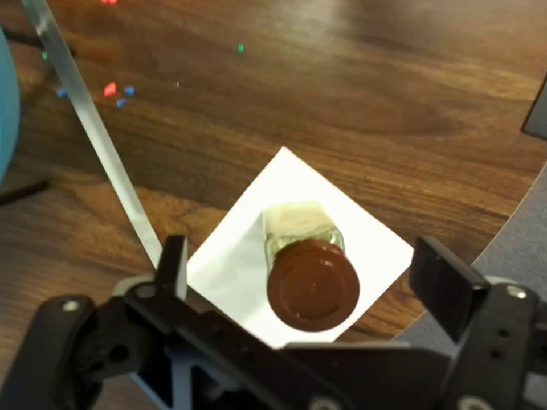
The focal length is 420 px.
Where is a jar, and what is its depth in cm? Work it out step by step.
Position in the image: (313, 286)
Endpoints: (270, 269), (351, 264)
Size in pixels = √((351 - 270)² + (269 - 264)²) = 81 px
Real size ≈ 3.8 cm
Distance from the camera = focal length · real size / size in pixels = 420 · 3.8 / 81 = 19.7 cm
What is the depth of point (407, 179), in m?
0.287
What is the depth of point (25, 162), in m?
0.311
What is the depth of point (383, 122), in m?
0.280
